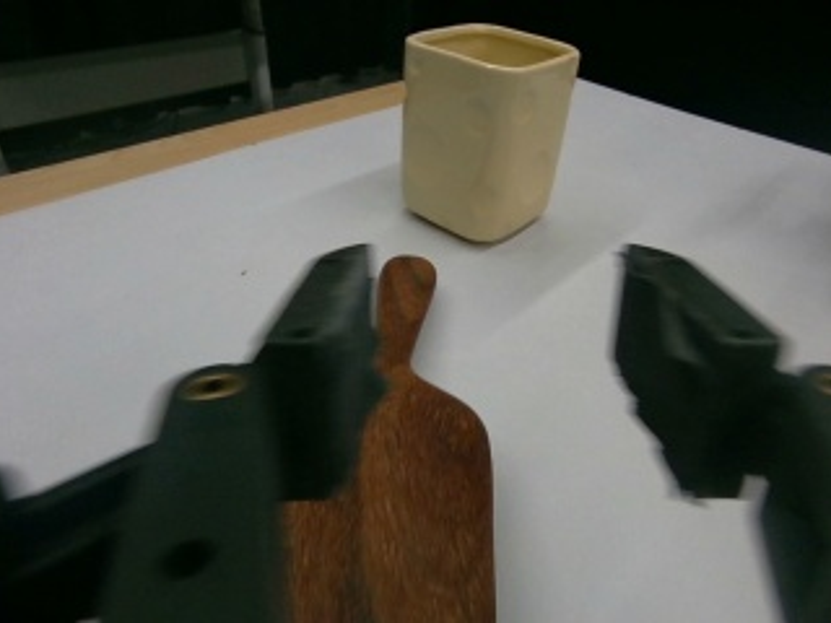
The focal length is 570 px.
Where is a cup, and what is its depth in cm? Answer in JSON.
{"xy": [489, 73], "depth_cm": 28.7}
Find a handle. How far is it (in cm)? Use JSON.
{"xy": [409, 276], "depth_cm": 28.4}
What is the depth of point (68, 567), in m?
0.061
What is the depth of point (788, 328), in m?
0.322
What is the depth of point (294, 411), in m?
0.081
